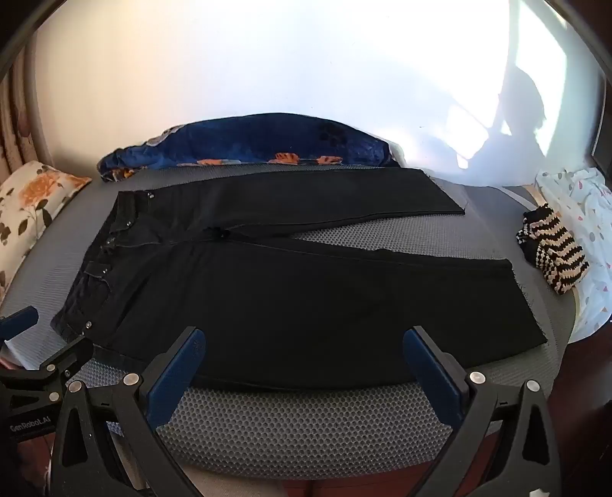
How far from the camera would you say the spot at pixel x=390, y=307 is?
The picture puts the spot at pixel x=390, y=307 at a depth of 272 mm.

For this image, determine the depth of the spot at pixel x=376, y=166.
Measured from the camera, the spot at pixel x=376, y=166 is 543 mm away.

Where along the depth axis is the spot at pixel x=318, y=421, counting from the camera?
The spot at pixel x=318, y=421 sits 184 mm from the camera.

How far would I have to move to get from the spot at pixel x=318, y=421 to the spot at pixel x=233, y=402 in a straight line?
The vector from the spot at pixel x=318, y=421 to the spot at pixel x=233, y=402 has a length of 83 mm.

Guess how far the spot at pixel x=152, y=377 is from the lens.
From the lens, the spot at pixel x=152, y=377 is about 64 mm away.

